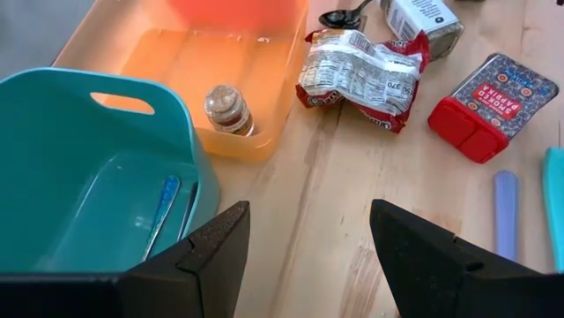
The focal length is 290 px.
Placing a thin print of this photo face up on a lightbox and looking down, which side would the green bin at (x=80, y=177) appear on: right or left?
Left
If the gripper is at the image centre, which way, left or right, must it move in the image to reach the green bin at (x=80, y=177)?
Left
